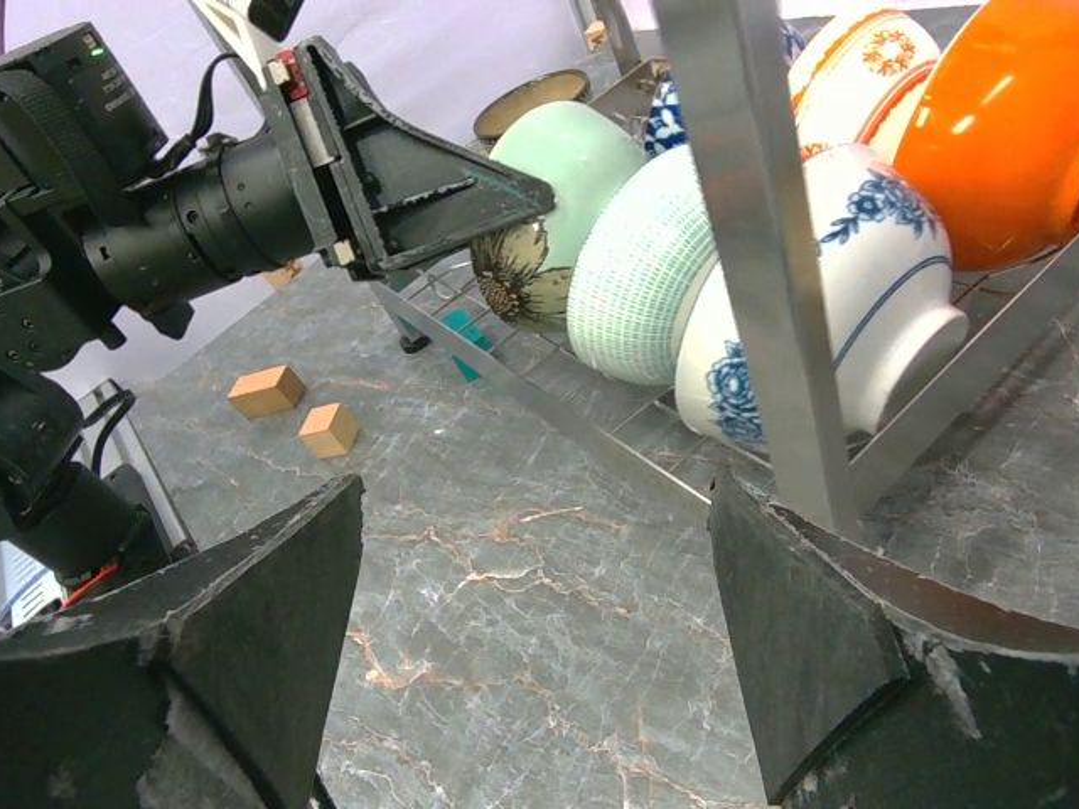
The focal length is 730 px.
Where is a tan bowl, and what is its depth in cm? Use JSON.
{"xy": [563, 85], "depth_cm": 65.6}
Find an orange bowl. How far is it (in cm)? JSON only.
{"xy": [1025, 142], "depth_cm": 25.2}
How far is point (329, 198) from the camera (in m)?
0.318
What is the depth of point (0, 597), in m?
0.531
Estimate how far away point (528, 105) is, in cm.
68.0
